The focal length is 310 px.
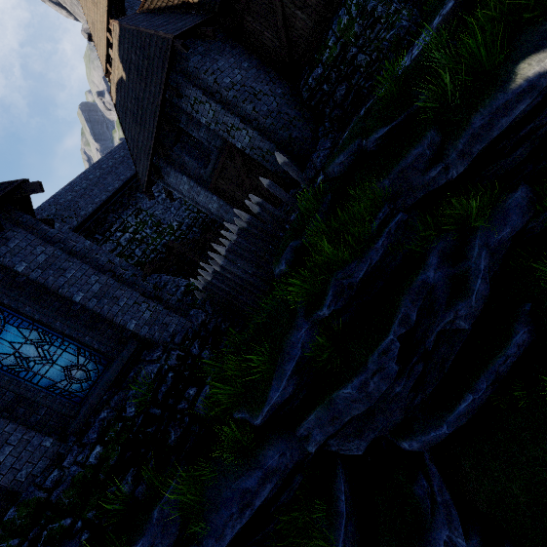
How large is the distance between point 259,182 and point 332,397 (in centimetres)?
960

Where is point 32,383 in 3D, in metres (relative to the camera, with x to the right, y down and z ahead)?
(-5.70, 2.62, 7.46)

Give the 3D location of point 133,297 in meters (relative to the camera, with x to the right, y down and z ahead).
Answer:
(-3.93, 0.70, 8.84)

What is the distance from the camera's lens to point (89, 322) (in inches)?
325

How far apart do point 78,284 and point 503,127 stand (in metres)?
10.1

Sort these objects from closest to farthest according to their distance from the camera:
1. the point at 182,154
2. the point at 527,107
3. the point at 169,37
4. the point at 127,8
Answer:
the point at 527,107, the point at 169,37, the point at 182,154, the point at 127,8

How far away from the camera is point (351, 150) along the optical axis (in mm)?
8107

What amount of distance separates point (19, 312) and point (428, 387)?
984cm

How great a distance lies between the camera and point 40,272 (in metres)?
8.12

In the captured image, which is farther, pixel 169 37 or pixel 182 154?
pixel 182 154

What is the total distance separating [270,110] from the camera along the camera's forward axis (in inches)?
438

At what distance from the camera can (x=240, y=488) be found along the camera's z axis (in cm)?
605

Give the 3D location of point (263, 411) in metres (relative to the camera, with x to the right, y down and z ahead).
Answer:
(-0.19, 2.76, 6.13)

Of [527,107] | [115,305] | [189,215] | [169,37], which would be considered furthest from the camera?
[189,215]

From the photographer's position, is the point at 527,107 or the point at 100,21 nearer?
the point at 527,107

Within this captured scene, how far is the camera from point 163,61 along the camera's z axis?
33.9ft

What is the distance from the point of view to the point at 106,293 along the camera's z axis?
8.58 m

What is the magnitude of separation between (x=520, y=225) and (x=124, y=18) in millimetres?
14957

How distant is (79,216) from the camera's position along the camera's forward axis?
71.8 feet

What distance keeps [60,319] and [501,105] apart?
10.4m

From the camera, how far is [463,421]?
6.08 meters

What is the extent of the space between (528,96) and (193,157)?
11.2 meters

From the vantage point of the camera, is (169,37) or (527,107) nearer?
(527,107)
